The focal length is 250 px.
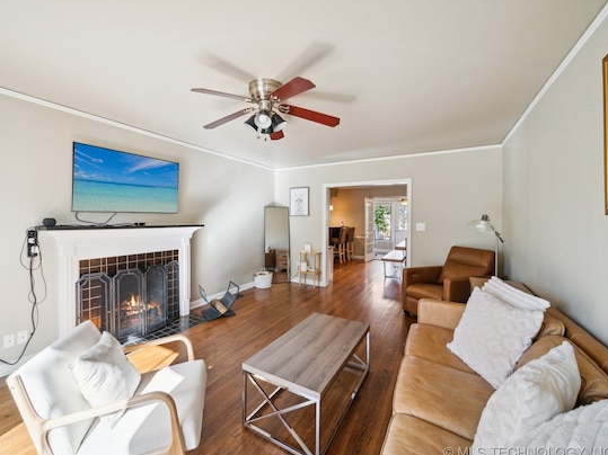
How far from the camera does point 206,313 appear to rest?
3.49 m

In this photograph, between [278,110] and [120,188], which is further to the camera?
[120,188]

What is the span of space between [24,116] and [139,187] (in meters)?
1.11

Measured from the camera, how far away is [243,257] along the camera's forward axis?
4.78m

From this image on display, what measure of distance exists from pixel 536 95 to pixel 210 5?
2.69m

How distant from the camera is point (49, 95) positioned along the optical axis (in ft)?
6.95

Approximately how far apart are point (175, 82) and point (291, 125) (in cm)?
133

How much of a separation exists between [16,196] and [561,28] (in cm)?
412

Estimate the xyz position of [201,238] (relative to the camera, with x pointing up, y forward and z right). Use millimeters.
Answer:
(-165, 3916, -1641)

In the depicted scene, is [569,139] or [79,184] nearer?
[569,139]

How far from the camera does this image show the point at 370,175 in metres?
4.70

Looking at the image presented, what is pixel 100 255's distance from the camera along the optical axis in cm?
257

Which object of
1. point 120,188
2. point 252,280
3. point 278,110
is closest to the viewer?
point 278,110

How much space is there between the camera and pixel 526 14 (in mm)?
1410

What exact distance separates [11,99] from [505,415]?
3.88 m

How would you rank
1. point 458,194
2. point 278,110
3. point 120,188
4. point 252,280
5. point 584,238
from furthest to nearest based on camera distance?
point 252,280, point 458,194, point 120,188, point 278,110, point 584,238

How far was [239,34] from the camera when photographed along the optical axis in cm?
147

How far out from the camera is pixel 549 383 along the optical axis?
952 millimetres

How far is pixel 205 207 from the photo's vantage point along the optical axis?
398cm

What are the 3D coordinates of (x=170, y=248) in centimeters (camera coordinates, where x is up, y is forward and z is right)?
(-28, 329, -180)

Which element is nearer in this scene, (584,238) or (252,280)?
(584,238)

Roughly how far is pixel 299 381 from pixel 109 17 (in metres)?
2.28

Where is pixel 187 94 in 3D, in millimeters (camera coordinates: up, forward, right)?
(1162, 2141, -1021)
